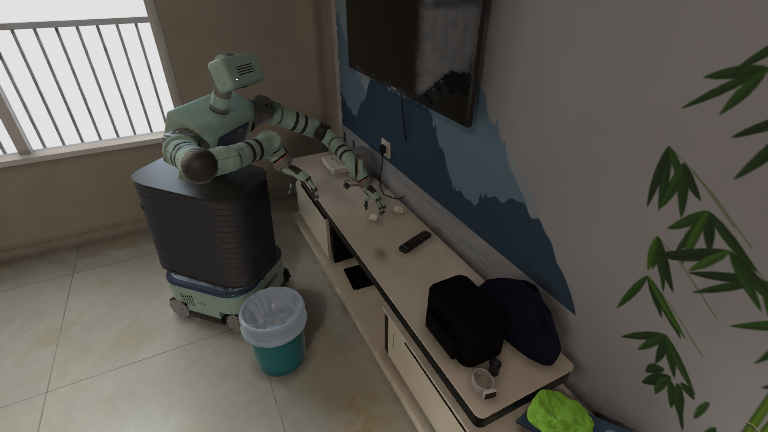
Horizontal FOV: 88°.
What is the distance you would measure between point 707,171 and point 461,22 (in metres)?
0.730

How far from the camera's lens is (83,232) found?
7.865 feet

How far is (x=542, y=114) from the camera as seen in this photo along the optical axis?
1.069 metres

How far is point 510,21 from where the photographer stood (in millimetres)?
1089

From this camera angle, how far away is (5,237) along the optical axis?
222.7 cm

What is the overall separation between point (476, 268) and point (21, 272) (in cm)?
243.4

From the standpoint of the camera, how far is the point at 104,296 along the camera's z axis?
204.2 centimetres

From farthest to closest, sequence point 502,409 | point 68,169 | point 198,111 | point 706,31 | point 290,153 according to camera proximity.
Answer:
point 290,153, point 68,169, point 198,111, point 502,409, point 706,31

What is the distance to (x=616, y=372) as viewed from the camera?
105.7 centimetres

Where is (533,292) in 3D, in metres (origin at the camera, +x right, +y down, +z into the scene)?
(0.436, 0.223, 1.172)

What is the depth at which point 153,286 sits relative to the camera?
2.104 meters

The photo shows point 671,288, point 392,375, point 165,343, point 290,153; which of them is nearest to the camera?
point 671,288

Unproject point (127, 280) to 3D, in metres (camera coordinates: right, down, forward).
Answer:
(-1.370, 0.344, 2.144)

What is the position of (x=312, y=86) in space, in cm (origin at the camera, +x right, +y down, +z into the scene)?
(-46.3, -83.9, 259.9)

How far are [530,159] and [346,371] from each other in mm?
1121

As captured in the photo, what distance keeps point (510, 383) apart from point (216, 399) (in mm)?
1128

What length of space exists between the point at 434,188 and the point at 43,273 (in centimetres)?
217.7

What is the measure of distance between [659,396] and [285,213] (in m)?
2.241

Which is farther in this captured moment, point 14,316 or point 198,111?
point 14,316

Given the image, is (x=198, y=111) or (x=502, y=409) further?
(x=198, y=111)

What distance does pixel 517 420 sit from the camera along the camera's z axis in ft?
3.665

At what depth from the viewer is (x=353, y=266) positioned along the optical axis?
2094 millimetres

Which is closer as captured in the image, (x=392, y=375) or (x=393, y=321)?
(x=393, y=321)
